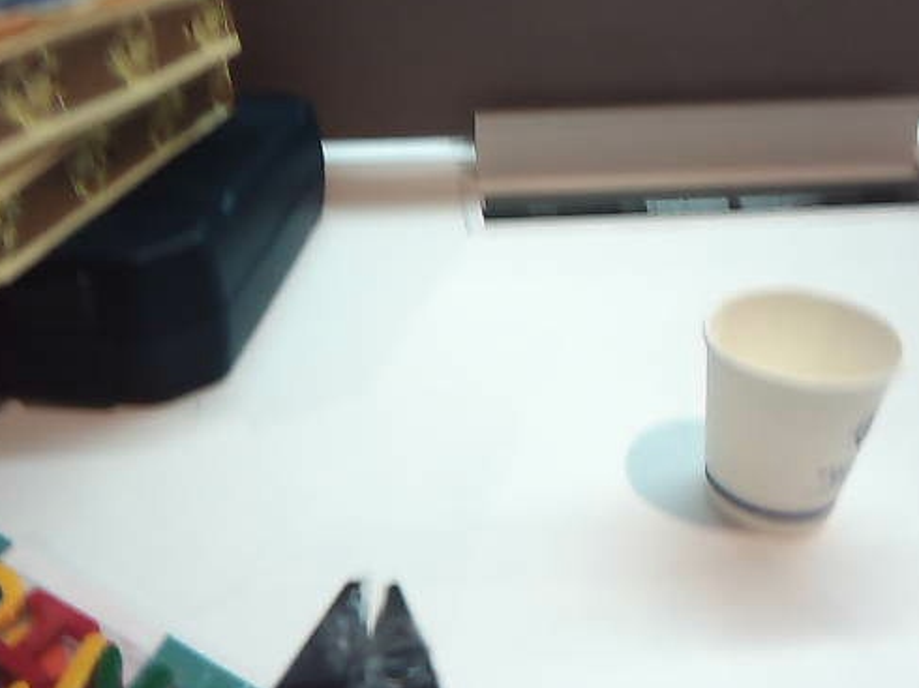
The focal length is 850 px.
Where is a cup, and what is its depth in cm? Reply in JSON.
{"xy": [801, 360], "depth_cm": 36.5}
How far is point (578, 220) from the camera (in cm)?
63.2
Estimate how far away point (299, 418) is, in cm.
42.6
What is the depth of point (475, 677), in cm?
29.7
